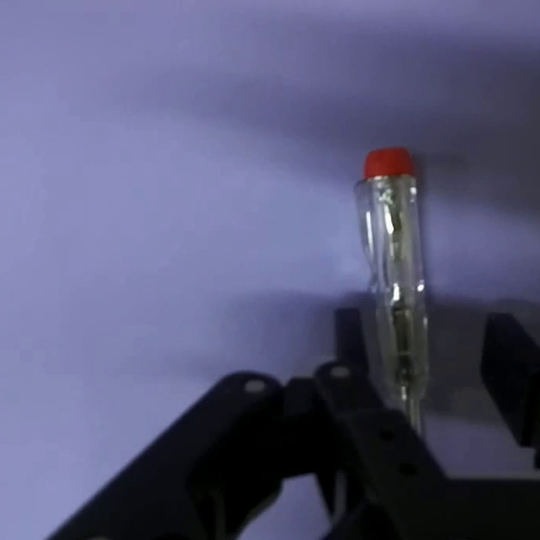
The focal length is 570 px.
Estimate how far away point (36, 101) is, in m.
0.183
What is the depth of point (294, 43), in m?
0.185
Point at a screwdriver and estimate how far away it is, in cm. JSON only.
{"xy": [396, 257], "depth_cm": 17.7}
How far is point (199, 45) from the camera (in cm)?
18.4
